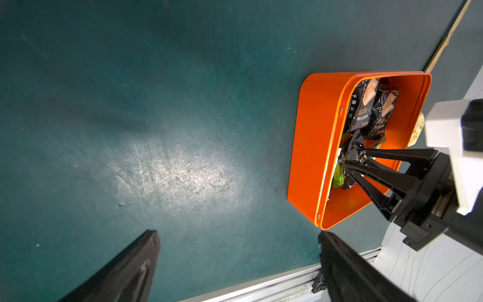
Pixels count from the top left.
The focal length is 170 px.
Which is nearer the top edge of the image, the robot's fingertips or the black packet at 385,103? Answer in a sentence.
The black packet at 385,103 is closer to the top edge than the robot's fingertips.
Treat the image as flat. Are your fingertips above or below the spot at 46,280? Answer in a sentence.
The fingertips appear above the spot at 46,280 in the image.
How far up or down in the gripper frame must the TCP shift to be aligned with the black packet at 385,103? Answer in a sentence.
The TCP, moving up or down in the gripper frame to center on the black packet at 385,103, needs to go 3.3 cm up.
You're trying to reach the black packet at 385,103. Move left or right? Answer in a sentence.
In the photo, the black packet at 385,103 is found to the right of the gripper.
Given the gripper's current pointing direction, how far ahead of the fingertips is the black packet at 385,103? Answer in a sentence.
The black packet at 385,103 lies ahead of the gripper tips, along the gripper axis, by 17.5 cm.
